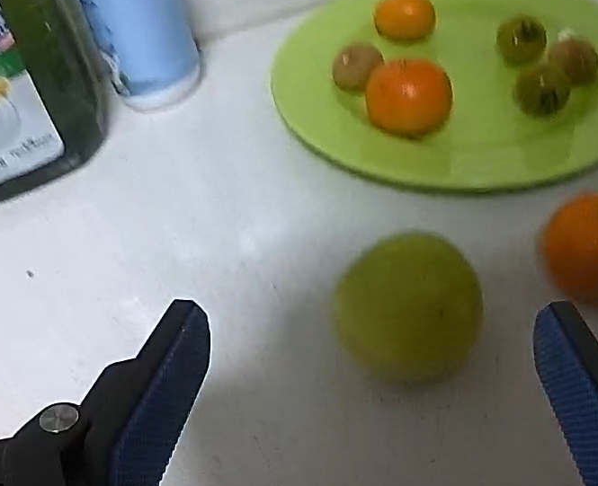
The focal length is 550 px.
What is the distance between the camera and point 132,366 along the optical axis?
0.098 meters

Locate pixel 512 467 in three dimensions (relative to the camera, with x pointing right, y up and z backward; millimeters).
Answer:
(66, -75, -160)

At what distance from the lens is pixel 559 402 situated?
0.317 ft

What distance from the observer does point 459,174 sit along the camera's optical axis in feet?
0.740

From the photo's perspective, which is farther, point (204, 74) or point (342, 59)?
point (204, 74)

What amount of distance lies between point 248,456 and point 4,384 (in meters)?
0.121

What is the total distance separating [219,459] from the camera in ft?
0.602

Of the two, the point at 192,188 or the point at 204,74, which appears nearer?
the point at 192,188

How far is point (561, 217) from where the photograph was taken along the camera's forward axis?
0.607 ft

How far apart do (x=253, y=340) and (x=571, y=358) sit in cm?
14.0

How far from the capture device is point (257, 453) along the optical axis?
18.3 cm

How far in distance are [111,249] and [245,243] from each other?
0.229 feet

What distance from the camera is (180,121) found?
324 mm

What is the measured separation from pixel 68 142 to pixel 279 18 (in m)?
0.189

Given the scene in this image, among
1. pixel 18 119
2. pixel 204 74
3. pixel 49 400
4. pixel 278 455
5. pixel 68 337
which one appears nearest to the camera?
pixel 278 455

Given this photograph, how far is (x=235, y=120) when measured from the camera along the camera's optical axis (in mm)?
313

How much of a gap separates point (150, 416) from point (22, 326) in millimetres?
184

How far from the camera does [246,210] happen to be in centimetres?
26.2

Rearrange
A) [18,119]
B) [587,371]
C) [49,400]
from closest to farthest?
[587,371] → [49,400] → [18,119]

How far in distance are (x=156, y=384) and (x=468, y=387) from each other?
0.123 m

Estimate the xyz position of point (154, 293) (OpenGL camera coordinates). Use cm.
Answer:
(-6.4, -2.3, -23.9)

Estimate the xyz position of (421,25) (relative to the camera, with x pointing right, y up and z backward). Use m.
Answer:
(0.073, 0.132, -0.312)

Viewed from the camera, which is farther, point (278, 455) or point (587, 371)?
point (278, 455)
